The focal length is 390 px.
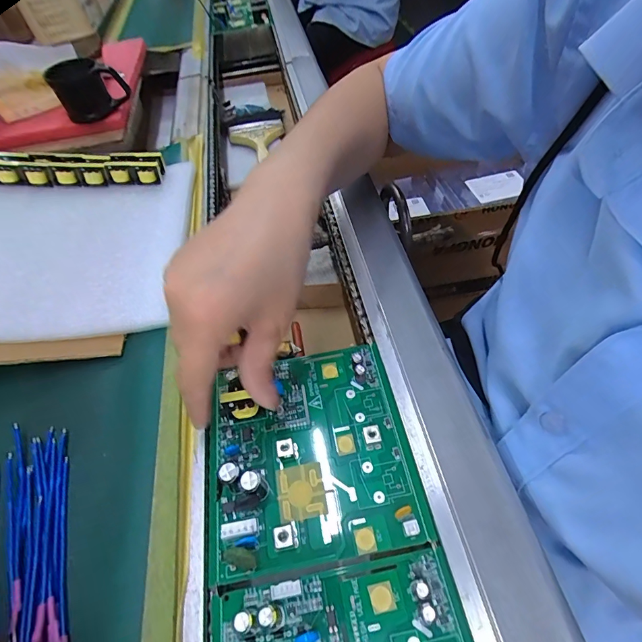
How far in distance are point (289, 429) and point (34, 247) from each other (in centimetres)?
27.1

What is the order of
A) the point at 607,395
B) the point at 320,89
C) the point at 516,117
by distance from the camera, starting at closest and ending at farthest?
the point at 607,395 → the point at 516,117 → the point at 320,89

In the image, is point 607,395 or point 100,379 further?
point 100,379

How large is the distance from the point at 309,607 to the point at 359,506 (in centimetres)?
5.4

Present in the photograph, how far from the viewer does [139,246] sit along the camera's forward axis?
0.34 m

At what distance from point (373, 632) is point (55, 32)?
76.7 centimetres

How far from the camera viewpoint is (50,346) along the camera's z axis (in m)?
0.28

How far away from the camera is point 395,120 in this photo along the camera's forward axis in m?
0.32

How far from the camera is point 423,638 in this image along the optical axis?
18.5 cm

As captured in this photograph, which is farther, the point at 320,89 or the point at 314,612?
the point at 320,89

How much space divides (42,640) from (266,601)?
0.346 feet

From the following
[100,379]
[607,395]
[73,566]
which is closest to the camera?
[607,395]

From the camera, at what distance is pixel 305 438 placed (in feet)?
0.81

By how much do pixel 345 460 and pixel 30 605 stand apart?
0.18 meters

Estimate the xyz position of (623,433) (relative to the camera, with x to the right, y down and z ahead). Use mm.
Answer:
(141, 53, 181)

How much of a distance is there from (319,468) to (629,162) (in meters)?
0.21

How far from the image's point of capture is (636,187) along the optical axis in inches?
5.88

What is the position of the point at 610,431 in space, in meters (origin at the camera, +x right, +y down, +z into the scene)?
(0.138, 0.052, 0.185)

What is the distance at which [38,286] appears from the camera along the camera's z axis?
0.30m

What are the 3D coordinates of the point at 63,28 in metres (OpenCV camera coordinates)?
(-0.350, -0.398, 0.530)

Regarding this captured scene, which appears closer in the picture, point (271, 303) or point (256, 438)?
point (271, 303)

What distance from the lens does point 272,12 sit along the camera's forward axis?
2.632 feet

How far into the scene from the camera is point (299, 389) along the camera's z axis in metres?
0.27
